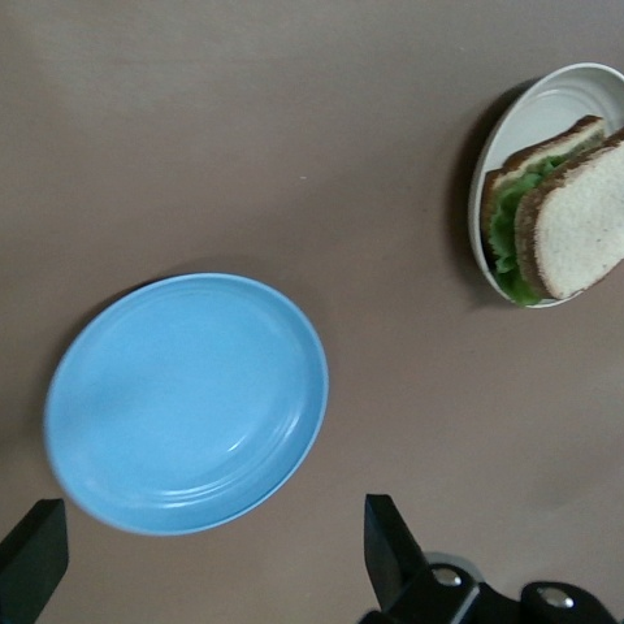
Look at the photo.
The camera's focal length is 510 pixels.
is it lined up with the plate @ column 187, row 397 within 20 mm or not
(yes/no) No.
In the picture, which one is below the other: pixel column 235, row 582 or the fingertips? Pixel column 235, row 582.
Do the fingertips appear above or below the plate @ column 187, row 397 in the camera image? Below.
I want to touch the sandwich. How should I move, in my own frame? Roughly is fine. Right by 250 mm, up by 130 mm, forward by 226 mm.
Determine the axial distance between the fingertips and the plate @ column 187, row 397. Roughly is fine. 199 mm.
